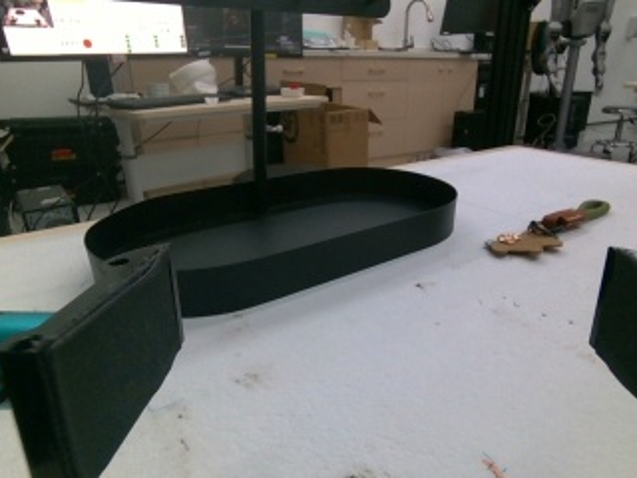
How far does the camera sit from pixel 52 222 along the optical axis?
150.2 cm

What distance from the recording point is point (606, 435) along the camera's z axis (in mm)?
163

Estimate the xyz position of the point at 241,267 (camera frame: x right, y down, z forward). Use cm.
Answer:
(-4.3, 1.6, 24.7)

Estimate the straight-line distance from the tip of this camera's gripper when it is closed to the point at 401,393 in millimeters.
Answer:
100

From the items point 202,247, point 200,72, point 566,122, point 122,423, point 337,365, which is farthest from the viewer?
point 566,122

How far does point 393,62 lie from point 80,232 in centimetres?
302.2

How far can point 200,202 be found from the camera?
14.97 inches

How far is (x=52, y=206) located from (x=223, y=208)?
1.374 metres

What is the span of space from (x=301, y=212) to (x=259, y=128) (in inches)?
3.45

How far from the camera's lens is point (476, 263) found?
30.6 cm

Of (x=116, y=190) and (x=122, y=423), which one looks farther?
(x=116, y=190)

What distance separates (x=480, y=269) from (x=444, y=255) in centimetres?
3.1

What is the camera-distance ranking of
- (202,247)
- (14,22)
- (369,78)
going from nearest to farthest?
(202,247) → (14,22) → (369,78)

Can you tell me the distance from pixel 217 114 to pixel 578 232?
1.315 metres

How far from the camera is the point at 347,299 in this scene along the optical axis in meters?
0.266

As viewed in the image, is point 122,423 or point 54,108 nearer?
point 122,423

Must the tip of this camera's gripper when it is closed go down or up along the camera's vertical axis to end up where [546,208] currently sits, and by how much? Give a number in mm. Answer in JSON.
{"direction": "up", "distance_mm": 38}

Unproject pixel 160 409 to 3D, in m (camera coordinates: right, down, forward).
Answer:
(-0.067, 0.072, 0.187)

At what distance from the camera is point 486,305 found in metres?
0.253

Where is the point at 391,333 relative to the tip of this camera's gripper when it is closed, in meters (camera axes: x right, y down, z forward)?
(0.023, 0.043, 0.118)

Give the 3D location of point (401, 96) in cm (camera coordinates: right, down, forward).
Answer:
(61.4, -105.6, 317.2)

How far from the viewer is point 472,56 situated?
3381mm

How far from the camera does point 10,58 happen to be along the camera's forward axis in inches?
53.50

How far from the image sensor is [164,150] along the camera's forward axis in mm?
1904

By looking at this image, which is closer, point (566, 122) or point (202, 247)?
point (202, 247)

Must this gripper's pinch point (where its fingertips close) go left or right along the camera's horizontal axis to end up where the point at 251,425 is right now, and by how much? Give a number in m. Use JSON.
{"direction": "left", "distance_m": 0.043}

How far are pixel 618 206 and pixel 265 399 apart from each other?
0.408 metres
